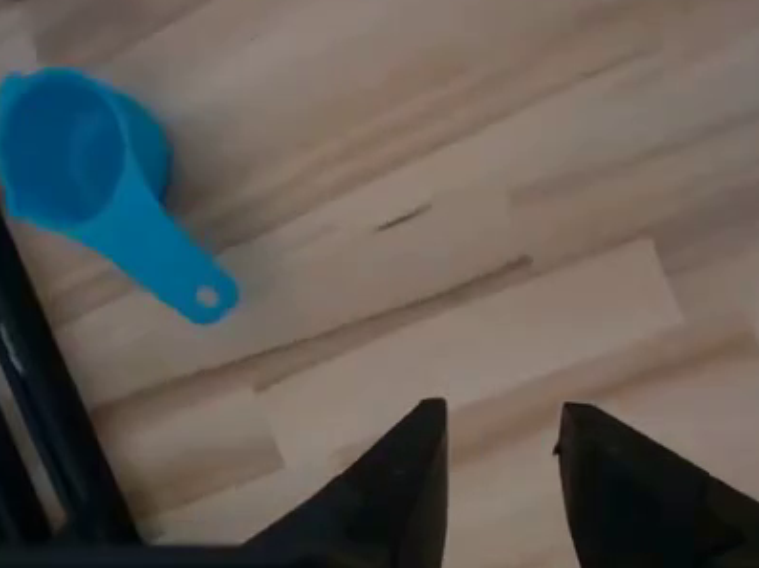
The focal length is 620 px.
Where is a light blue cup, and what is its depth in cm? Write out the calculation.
Location: (79, 153)
Edges: (86, 248), (159, 122)
Size in pixels = √((159 − 86)² + (248 − 122)²) = 146 px
Real size ≈ 6.9 cm
Depth = focal length × real size ÷ size in pixels = 620 × 6.9 ÷ 146 = 29.3 cm
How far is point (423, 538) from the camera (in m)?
0.073
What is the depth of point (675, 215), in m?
0.260
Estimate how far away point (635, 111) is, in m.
0.258
